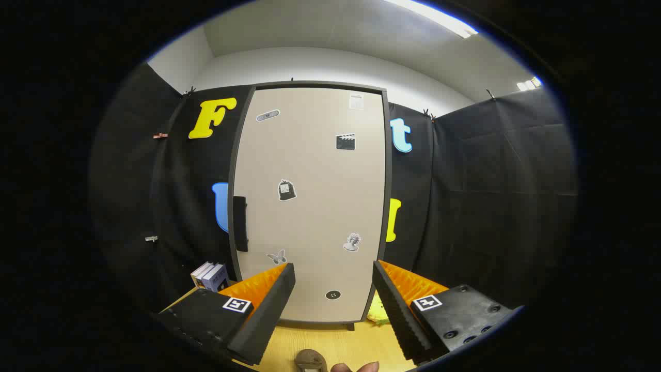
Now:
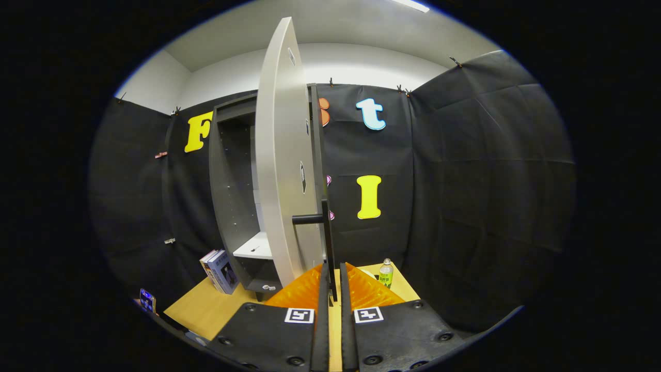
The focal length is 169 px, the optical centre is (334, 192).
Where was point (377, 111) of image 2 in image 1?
[405, 133]
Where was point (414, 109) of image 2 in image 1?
[438, 136]
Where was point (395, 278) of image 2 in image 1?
hidden
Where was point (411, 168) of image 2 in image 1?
[428, 195]
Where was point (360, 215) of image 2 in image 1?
hidden
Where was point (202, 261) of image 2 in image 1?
[194, 276]
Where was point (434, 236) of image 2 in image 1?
[441, 263]
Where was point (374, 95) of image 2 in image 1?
[403, 116]
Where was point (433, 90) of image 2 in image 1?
[461, 120]
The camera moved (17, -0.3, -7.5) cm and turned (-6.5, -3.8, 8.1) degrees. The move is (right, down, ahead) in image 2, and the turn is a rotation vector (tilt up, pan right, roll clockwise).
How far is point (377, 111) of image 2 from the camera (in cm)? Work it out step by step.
In image 1: (405, 133)
Lens distortion: too large to triangulate
Depth by eye ~ 96.5 cm
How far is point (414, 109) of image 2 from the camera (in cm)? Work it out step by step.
In image 1: (438, 136)
Lens distortion: too large to triangulate
Depth by eye ~ 93.1 cm
